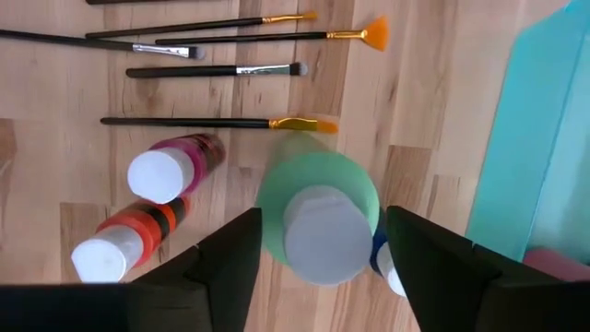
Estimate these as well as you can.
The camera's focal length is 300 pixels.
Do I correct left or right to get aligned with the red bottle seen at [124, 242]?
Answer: left
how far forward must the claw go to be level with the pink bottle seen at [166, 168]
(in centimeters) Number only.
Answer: 3.9
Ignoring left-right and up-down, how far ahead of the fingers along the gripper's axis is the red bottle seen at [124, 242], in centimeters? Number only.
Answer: 3.6
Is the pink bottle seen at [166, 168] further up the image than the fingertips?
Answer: yes
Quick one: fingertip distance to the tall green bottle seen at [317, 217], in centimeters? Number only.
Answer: 2.2
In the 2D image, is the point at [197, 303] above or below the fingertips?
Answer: below
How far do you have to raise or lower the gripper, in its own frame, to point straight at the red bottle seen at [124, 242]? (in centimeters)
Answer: down 3.6
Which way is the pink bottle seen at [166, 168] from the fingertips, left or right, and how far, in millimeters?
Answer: left 76
